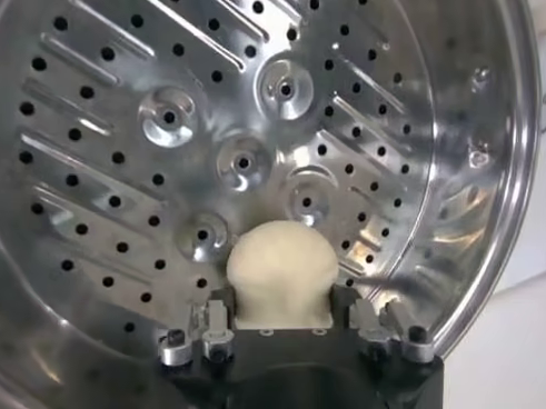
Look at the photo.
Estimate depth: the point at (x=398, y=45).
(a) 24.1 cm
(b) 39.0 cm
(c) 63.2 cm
a
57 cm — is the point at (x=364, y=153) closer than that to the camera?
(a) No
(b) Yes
b
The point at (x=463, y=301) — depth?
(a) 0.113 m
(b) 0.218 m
b
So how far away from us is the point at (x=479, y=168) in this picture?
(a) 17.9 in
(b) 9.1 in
b
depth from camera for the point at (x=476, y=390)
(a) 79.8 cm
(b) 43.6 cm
b
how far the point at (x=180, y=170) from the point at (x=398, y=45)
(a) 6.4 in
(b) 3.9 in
a
